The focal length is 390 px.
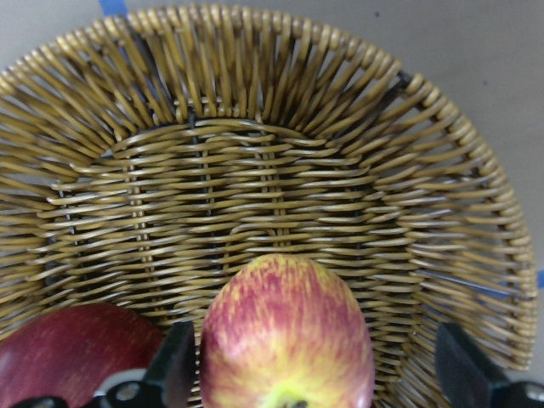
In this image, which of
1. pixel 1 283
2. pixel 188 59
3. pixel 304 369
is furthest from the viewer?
pixel 1 283

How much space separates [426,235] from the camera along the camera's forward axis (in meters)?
0.171

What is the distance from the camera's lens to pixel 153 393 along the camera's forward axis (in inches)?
4.09

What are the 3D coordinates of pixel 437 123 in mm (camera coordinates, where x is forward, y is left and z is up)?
(145, -59, 29)

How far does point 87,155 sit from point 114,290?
0.201 ft

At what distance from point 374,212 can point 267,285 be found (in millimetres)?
70

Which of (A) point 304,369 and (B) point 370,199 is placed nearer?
(A) point 304,369

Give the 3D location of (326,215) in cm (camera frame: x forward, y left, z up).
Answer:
(17.6, -2.3, -0.5)

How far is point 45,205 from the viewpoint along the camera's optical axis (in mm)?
169

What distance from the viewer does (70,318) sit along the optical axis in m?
0.144

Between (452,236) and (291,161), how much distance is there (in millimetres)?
74

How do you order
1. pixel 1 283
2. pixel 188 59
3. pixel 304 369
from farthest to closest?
pixel 1 283, pixel 188 59, pixel 304 369

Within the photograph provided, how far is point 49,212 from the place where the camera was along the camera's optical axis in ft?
0.556

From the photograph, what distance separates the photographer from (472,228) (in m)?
0.159

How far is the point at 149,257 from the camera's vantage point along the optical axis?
0.178m

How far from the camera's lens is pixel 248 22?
130 mm

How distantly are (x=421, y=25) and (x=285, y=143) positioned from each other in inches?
2.89

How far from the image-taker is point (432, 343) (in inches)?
7.19

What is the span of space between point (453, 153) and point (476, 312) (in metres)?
0.071

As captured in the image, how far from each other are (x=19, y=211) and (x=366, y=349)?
151 mm

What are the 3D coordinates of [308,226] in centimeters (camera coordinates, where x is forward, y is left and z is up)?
(17.6, -1.5, -1.0)

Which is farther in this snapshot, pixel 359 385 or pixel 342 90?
pixel 342 90

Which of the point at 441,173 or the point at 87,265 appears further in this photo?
the point at 87,265
